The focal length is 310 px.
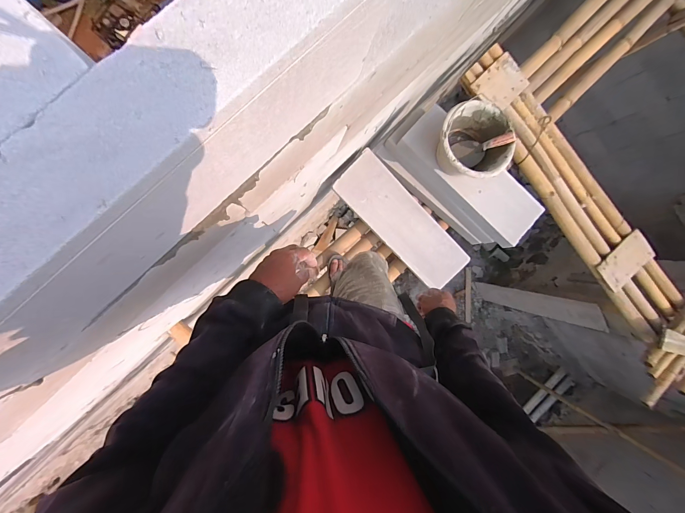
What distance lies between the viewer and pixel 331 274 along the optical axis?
4.195ft

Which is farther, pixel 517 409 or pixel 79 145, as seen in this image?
pixel 517 409

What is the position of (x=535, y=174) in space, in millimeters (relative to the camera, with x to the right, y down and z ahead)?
(869, -369, 1390)

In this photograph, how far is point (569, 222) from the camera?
1.461 m

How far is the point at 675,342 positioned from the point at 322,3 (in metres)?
2.080

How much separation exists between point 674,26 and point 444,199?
171.5cm

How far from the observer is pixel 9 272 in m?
0.208

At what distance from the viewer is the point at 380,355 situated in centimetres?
27.7

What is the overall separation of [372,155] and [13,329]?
1.071m

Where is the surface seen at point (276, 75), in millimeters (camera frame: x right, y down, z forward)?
(-52, -144, 246)

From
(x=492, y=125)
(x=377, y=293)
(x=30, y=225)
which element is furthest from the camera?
(x=492, y=125)

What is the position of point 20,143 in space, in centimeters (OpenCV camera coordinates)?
(-21.6, -7.6, 20.8)

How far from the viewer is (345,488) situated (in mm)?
168

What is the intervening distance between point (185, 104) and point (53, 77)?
8.3 centimetres

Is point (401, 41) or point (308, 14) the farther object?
point (401, 41)

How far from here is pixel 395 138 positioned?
1188mm

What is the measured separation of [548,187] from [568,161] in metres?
0.173

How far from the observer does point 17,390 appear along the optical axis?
384 mm

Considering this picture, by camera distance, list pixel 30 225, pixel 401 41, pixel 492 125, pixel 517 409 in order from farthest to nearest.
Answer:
1. pixel 492 125
2. pixel 401 41
3. pixel 517 409
4. pixel 30 225

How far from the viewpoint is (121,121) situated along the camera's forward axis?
0.216 m

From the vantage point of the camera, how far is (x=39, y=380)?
410 mm

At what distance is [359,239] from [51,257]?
1168 millimetres

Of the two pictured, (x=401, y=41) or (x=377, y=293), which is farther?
(x=377, y=293)
